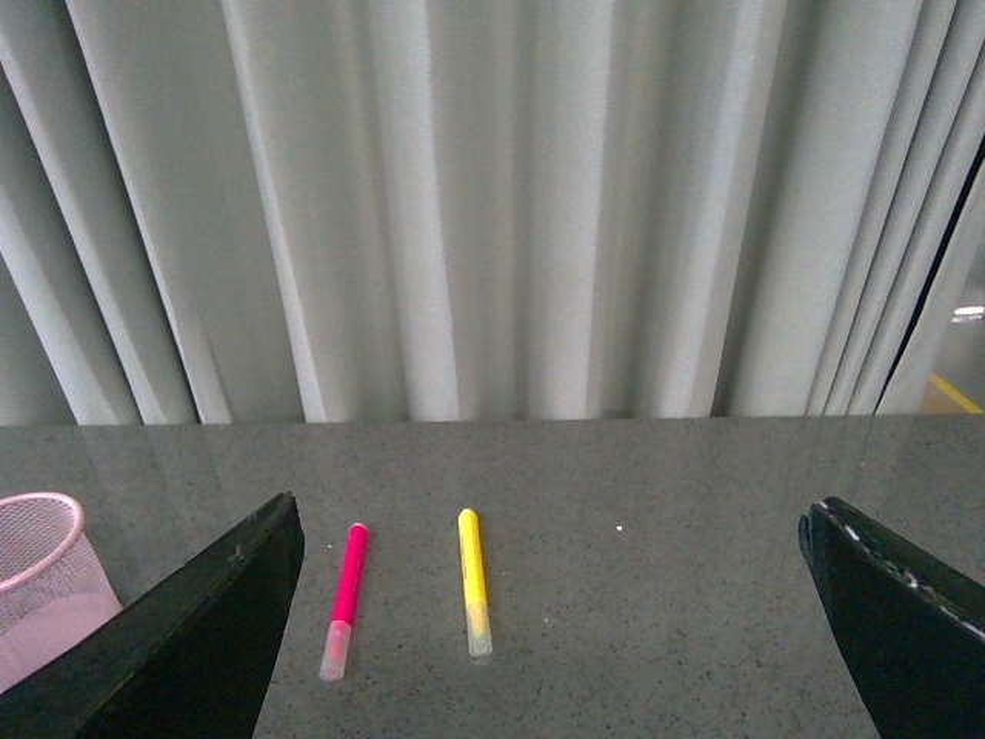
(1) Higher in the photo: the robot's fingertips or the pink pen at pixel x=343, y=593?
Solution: The robot's fingertips.
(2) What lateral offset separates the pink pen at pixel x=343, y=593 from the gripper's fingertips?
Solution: 117 millimetres to the left.
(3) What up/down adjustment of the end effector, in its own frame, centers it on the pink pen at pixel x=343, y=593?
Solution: 287 millimetres down.
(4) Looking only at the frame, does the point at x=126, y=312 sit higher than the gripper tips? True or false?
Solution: True.
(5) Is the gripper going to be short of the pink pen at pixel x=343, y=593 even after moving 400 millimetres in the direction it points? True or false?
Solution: False.
